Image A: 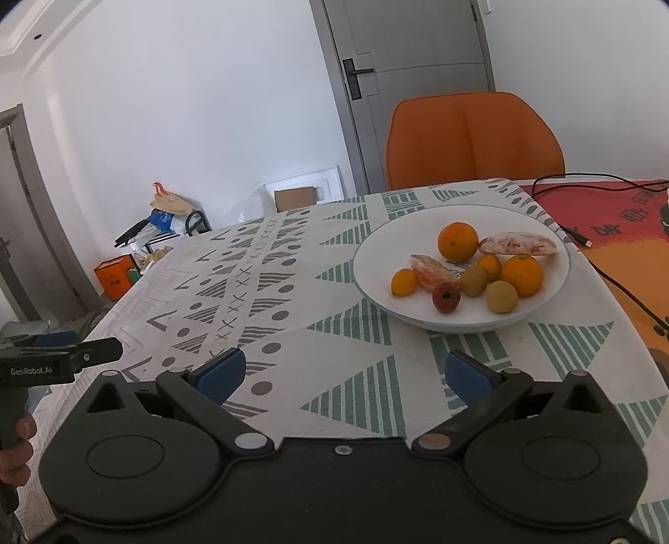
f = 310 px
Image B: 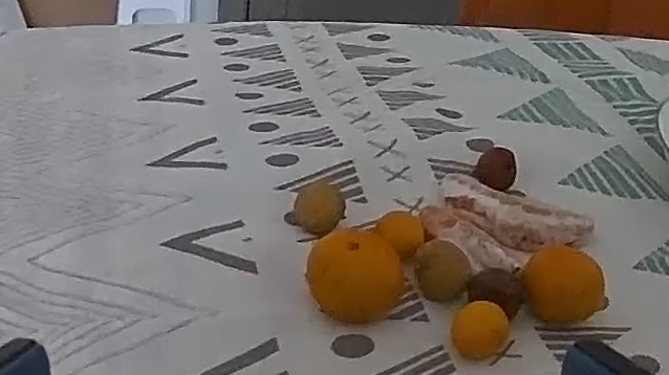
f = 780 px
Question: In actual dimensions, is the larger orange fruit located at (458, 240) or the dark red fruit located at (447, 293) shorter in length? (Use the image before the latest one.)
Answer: The dark red fruit

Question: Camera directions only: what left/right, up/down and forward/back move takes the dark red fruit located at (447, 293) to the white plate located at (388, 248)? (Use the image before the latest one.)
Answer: Left 3.7 cm, up 4.4 cm and forward 8.1 cm

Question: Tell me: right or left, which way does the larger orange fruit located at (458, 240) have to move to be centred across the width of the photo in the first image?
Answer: Left

